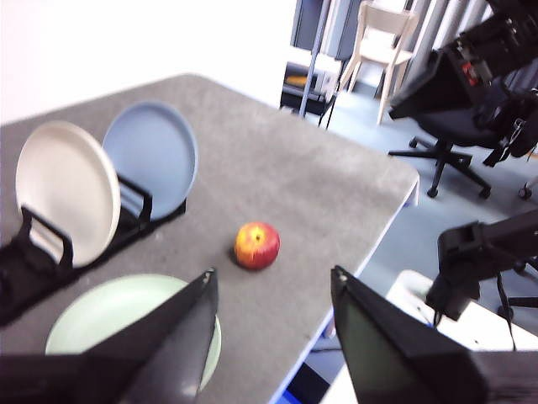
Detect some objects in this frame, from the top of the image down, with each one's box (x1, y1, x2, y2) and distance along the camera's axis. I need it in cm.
- blue plate: [103, 101, 198, 221]; 65.1 cm
- red apple: [234, 222, 280, 270]; 59.5 cm
- pale green plate: [45, 274, 221, 390]; 51.7 cm

